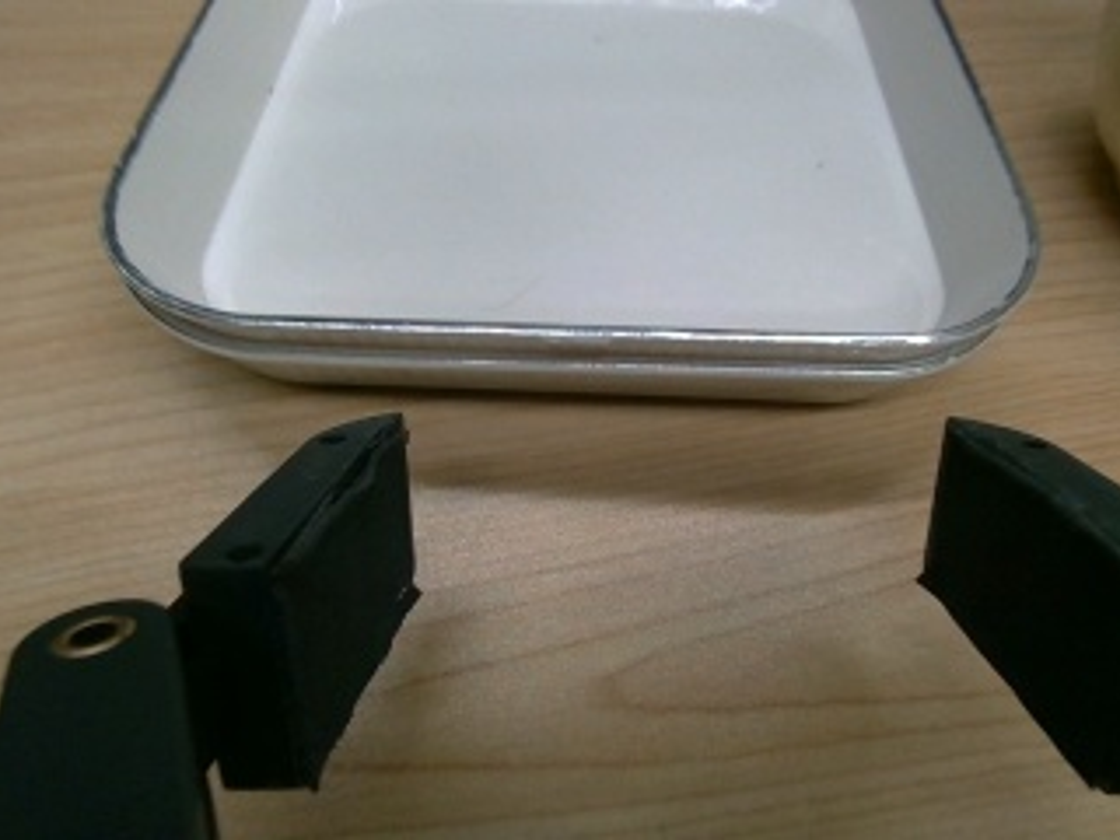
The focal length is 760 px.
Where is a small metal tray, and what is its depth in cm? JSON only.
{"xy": [642, 197], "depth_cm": 15.6}
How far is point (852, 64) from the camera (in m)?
0.18
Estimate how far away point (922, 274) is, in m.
0.15
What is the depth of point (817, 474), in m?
0.13
